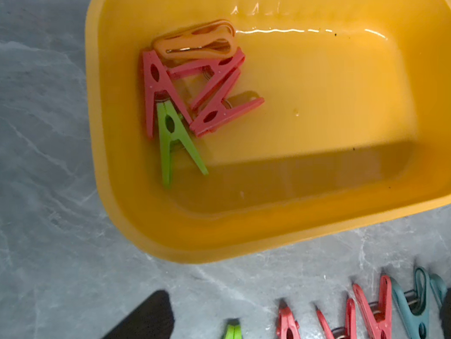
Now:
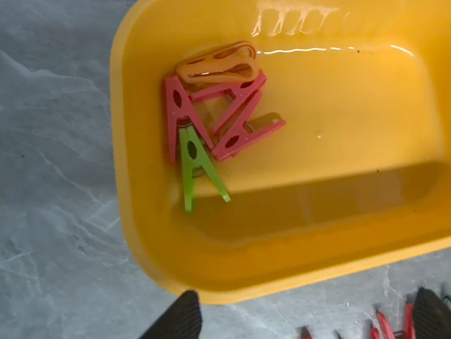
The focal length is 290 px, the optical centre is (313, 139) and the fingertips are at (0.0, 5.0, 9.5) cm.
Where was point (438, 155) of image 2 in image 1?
[411, 134]
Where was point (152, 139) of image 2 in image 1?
[129, 113]
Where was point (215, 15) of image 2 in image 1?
out of view
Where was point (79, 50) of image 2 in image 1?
[52, 24]
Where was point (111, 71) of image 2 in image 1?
[86, 44]
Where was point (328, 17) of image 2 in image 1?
out of view
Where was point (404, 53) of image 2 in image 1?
[379, 37]
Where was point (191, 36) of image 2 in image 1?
[169, 11]
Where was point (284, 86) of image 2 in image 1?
[262, 65]
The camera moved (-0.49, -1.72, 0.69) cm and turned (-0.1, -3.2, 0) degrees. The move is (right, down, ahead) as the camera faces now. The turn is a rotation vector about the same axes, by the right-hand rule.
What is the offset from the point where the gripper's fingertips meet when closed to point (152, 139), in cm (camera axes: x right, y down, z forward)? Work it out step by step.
Same point in image 1: (129, 113)
Lens distortion: small, but non-square pixels can throw off triangulation
Depth by eye ~ 17.9 cm
Right of the camera = (x - centre x) * depth / focal length = (152 - 313) * 17.9 / 290 = -9.9 cm
Down from the camera = (y - centre y) * depth / focal length = (139 - 139) * 17.9 / 290 = 0.0 cm
Offset = (right, down, depth) - fingertips = (-9.9, 0.0, 17.9) - (0.0, 5.0, 9.5) = (-9.9, -5.0, 8.4) cm
Is that point where the fingertips would close? no
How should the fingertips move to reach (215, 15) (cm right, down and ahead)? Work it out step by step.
Same point in image 1: out of view, so can't triangulate
Depth by eye ~ 18.6 cm
Right of the camera ~ -6.3 cm
Down from the camera ~ -7.5 cm
Offset = (right, down, depth) - fingertips = (-6.3, -7.5, 18.6) - (0.0, 5.0, 9.5) = (-6.3, -12.5, 9.1) cm
Is that point where the fingertips would close? no
